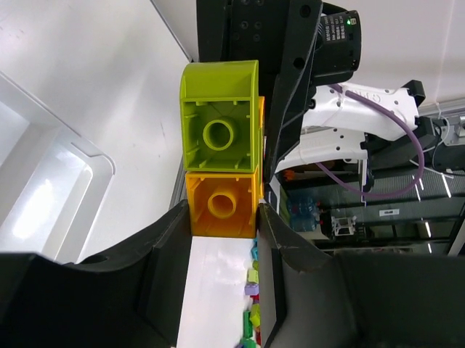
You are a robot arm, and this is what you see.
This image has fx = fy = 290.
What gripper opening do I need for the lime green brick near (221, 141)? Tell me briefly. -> In reality, the lime green brick near (221, 141) is 3.3 centimeters wide.
